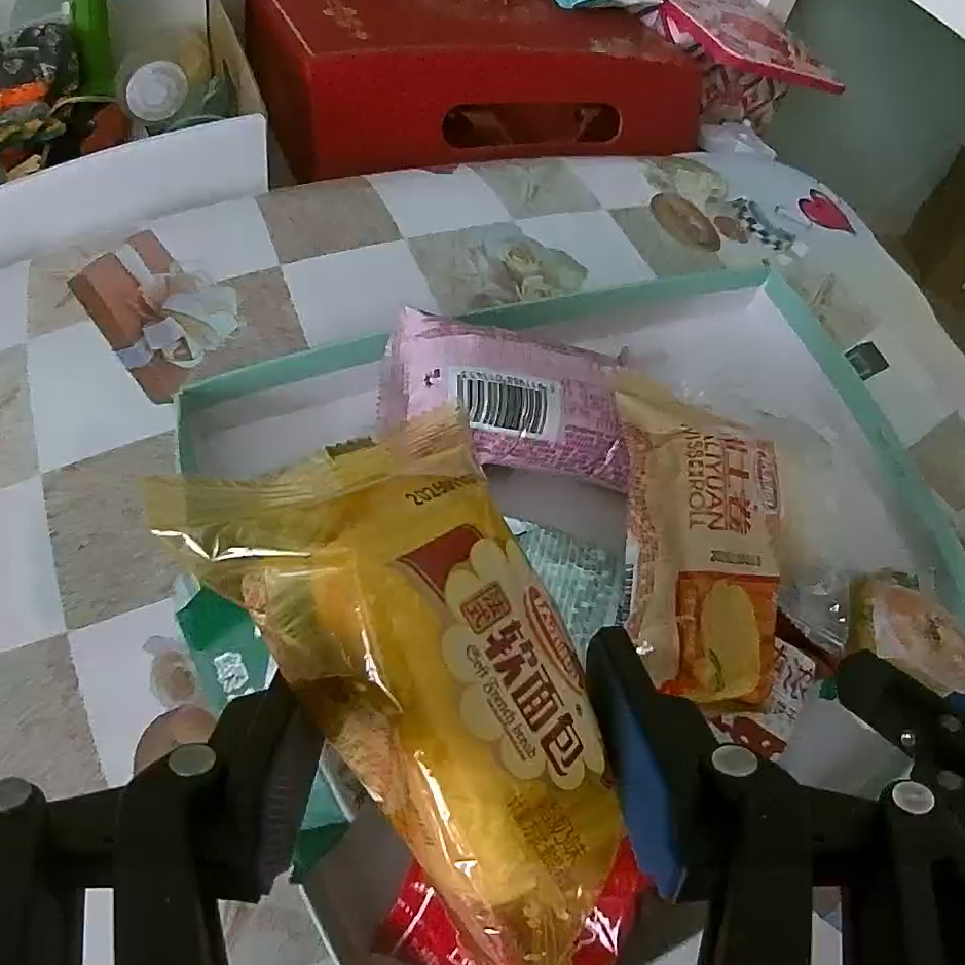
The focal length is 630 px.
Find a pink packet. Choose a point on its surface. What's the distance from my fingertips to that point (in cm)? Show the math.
Where the fingertips would meet: at (454, 645), depth: about 13.1 cm
Pink packet: at (541, 407), depth: about 20.6 cm
Forward = object depth - fingertip depth = 20.6 - 13.1 = 7.5 cm
Right of the fingertips: about 2.8 cm
Down from the fingertips: about -5.9 cm
Straight-line distance = sqrt(forward^2 + right^2 + down^2) = sqrt(7.5^2 + 2.8^2 + (-5.9)^2) = 9.9 cm
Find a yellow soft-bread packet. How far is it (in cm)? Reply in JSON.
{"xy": [393, 597], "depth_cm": 8.4}
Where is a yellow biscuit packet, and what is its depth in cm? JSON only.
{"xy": [706, 509], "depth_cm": 15.7}
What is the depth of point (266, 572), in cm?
8.6
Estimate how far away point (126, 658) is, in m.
0.187
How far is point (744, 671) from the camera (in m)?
0.151
